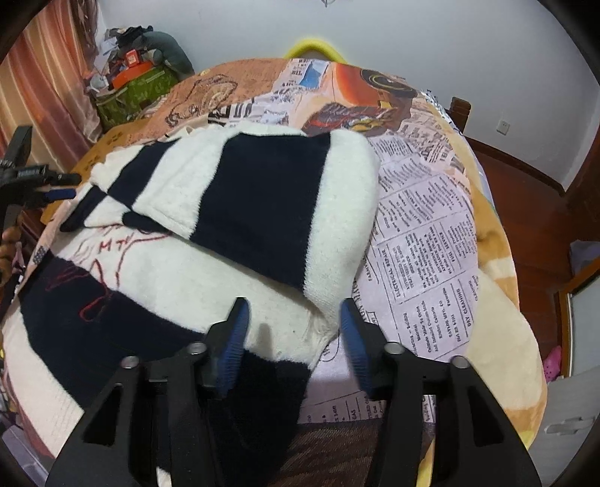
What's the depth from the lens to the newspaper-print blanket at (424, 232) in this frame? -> Looks like 0.159 m.
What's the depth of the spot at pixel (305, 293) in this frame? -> Looks like 0.132 m.
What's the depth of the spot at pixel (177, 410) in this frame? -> Looks like 0.042 m.
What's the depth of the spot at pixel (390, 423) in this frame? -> Looks like 0.041 m.
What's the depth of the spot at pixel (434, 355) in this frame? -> Looks like 0.119 m.
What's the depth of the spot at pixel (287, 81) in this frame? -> Looks like 0.457 m.
